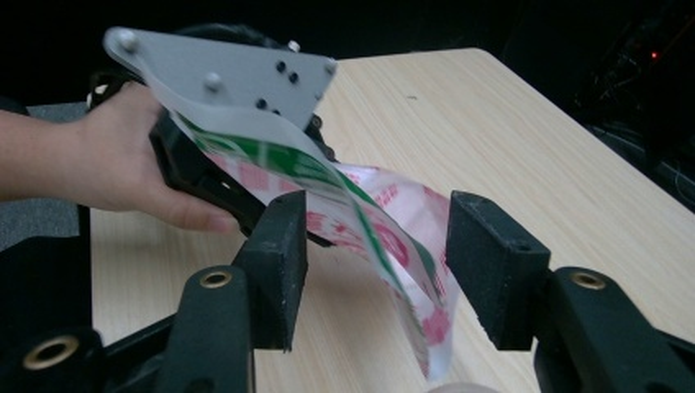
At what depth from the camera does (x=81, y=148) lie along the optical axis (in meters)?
0.19

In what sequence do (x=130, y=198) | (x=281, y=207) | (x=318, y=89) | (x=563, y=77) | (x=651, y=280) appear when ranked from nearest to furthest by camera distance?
(x=281, y=207) → (x=318, y=89) → (x=130, y=198) → (x=651, y=280) → (x=563, y=77)

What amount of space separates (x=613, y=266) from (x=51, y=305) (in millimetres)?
510

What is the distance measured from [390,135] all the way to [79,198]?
311 mm

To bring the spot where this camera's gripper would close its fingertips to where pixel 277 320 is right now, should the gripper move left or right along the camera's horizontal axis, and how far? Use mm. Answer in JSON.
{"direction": "left", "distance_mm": 23}

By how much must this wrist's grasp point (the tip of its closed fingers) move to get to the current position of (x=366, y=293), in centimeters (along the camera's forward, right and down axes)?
(17.3, 0.7, 7.2)

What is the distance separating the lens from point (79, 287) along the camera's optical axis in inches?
12.34

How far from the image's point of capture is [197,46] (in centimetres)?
12.4

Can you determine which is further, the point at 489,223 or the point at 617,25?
the point at 617,25

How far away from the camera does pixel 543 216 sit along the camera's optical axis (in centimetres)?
37.2

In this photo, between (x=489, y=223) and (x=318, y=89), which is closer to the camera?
(x=489, y=223)

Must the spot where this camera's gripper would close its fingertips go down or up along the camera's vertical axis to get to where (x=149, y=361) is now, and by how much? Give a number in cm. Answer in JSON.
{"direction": "down", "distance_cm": 2.3}

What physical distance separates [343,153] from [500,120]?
0.24 meters

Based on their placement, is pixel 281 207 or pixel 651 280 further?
pixel 651 280

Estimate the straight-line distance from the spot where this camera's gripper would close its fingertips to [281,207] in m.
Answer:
0.03

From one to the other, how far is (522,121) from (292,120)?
429 mm

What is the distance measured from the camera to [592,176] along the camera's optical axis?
0.43 m

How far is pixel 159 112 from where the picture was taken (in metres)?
0.19

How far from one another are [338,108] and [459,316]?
0.913ft

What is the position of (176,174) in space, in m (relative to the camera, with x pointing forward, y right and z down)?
(0.175, -0.084, -0.011)

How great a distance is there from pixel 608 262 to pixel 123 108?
0.42 meters

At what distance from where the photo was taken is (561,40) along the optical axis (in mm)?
1344

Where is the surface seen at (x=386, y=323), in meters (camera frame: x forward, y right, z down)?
(0.272, 0.030, 0.097)

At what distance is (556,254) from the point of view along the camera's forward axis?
0.34 metres

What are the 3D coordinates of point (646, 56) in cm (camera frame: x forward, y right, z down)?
(154.1, 130.5, -60.9)

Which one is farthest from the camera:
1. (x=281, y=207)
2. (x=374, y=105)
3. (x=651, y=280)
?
(x=374, y=105)

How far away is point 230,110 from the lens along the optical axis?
0.387 feet
